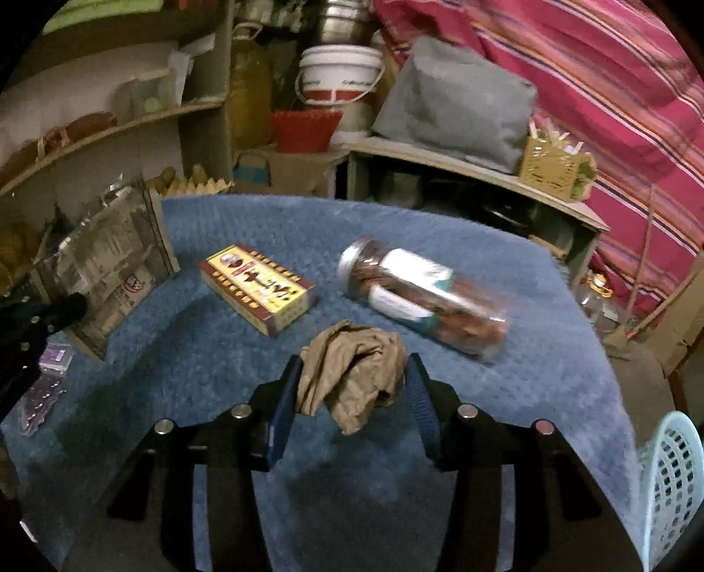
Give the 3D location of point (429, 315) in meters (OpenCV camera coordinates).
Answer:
(0.059, 0.021, 0.204)

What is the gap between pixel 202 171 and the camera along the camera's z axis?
27.14 inches

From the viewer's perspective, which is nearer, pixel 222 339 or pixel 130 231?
pixel 130 231

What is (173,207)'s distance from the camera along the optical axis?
1.301 feet

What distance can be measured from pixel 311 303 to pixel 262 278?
0.169 ft

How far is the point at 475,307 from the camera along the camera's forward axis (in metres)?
0.191

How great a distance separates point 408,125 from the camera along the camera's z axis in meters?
0.755

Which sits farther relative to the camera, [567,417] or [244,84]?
[244,84]

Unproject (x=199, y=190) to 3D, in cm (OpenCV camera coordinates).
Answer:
(-46.0, -29.3, 68.0)

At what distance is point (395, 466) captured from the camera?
0.456ft

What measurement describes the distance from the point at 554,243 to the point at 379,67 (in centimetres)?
82.7

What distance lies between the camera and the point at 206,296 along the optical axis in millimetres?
248

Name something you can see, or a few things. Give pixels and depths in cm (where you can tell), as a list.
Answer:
- crumpled brown paper wad (352,374): 11.0 cm
- light blue basket (669,484)

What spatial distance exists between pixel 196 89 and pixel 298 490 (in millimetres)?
972

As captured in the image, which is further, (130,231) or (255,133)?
(255,133)

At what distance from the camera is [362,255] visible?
0.230 metres

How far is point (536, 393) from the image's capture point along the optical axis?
0.174m

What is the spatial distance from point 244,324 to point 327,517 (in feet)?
0.558
